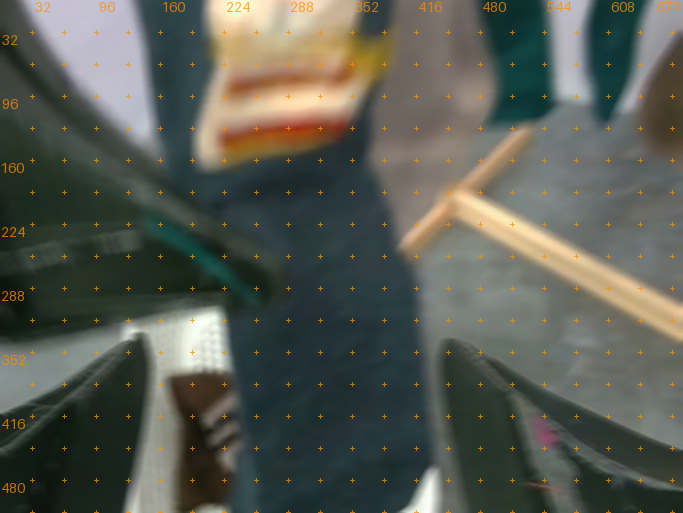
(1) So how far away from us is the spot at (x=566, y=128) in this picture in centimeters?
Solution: About 72.2 centimetres
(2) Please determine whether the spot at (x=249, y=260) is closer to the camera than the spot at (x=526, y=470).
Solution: No
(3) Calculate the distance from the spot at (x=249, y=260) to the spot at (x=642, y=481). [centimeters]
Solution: About 11.5 centimetres
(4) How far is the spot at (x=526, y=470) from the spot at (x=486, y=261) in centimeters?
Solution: About 55.5 centimetres
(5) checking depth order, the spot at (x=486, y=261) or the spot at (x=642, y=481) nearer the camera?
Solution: The spot at (x=642, y=481)
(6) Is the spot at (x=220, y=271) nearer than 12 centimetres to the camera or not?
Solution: No
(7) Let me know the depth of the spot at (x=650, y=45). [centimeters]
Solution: About 68.7 centimetres
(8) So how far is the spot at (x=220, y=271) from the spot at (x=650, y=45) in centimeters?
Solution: About 68.0 centimetres
